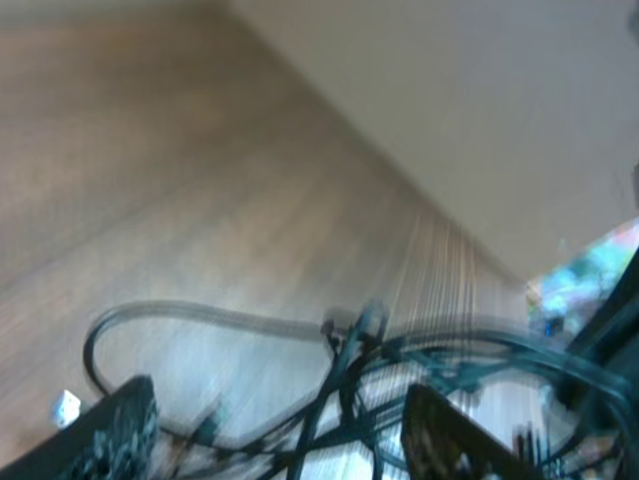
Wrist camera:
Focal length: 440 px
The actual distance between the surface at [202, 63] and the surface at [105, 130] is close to 25.5 cm.
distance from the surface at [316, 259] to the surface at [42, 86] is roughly 33.0 cm
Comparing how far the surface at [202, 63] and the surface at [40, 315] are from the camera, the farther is the surface at [202, 63].
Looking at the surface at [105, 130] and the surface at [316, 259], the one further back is the surface at [316, 259].
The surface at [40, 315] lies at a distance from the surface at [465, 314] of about 57.0 cm.
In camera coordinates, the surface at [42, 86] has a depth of 39.9 cm.
